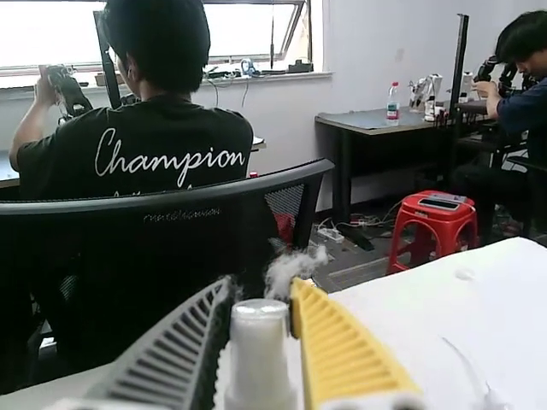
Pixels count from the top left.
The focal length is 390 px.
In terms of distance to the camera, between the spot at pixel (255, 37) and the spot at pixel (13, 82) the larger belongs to the spot at pixel (255, 37).
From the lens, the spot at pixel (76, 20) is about 5.5 feet away.
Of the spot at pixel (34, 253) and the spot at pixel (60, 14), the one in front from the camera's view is the spot at pixel (34, 253).
